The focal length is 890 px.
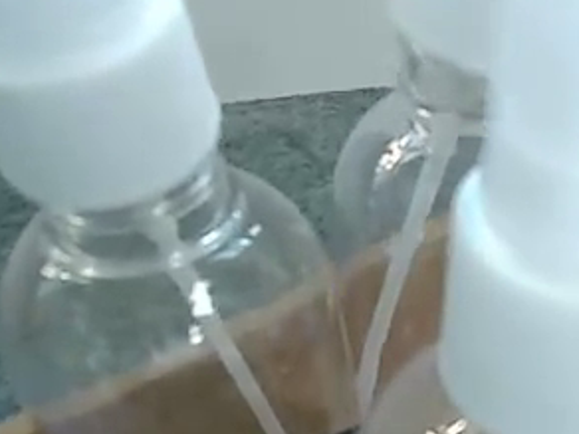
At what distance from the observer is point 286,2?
0.988 feet

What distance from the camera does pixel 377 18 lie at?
304 millimetres

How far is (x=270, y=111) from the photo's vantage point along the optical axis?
1.021 feet

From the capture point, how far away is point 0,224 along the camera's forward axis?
0.911 ft

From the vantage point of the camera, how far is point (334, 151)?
0.947ft

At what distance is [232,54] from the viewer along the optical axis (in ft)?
1.02

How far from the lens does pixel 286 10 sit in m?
0.30

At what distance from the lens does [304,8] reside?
0.992 feet

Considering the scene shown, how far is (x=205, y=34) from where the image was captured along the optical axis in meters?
0.31
